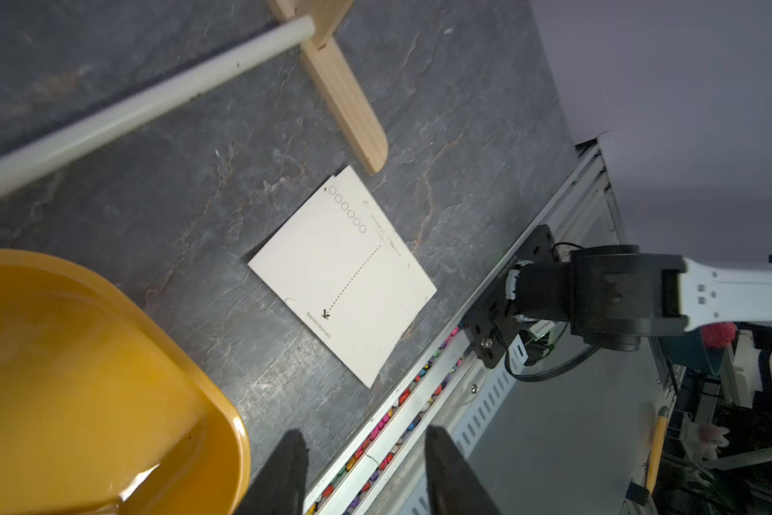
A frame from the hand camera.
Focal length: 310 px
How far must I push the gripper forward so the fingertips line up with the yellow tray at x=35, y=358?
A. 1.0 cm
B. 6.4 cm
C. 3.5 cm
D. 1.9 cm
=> B
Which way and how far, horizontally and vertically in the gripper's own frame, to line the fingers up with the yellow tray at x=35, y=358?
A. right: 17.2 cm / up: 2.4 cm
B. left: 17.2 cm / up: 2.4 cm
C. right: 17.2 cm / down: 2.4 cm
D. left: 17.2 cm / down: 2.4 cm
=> D
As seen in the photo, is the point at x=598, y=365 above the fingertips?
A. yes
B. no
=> A
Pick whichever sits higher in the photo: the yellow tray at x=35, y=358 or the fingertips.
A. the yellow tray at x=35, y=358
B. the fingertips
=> A
